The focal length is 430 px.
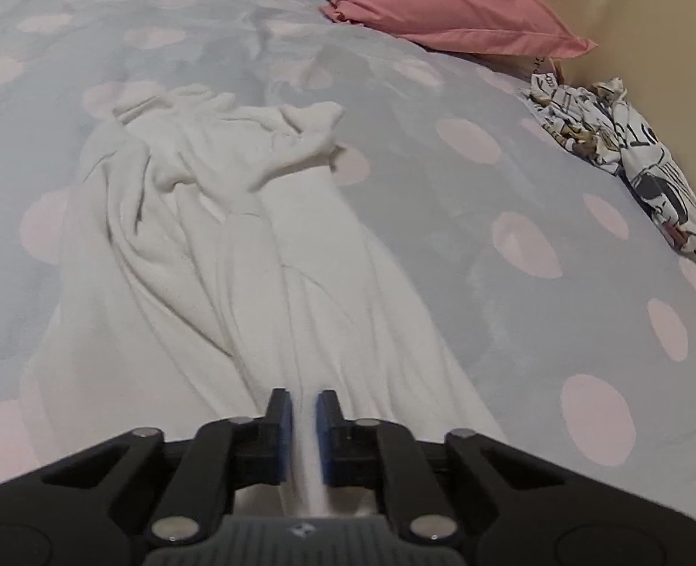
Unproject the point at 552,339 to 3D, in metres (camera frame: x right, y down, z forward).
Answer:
(0.147, 0.039, 0.290)

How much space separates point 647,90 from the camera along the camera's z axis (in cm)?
56.0

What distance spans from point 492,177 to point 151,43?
385mm

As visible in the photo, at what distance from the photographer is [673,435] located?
27.0 cm

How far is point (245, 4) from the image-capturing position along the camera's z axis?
0.546m

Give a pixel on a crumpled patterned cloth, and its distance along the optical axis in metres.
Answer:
(624, 165), 0.525 metres

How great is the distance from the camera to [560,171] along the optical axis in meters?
0.471

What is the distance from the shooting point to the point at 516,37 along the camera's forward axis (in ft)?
2.011

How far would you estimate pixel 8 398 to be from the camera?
6.05 inches

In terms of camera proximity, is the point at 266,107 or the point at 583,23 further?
the point at 583,23

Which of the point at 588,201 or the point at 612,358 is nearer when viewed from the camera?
the point at 612,358

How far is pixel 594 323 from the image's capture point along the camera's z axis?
317mm

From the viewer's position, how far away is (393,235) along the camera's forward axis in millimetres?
304

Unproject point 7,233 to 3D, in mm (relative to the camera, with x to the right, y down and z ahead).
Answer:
(-203, -32, 205)

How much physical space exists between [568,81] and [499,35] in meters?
0.225

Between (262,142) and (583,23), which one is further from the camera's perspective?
(583,23)

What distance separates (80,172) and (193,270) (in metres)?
0.123

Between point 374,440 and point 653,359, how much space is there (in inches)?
13.70

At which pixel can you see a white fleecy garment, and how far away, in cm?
[219,229], 23.4 cm
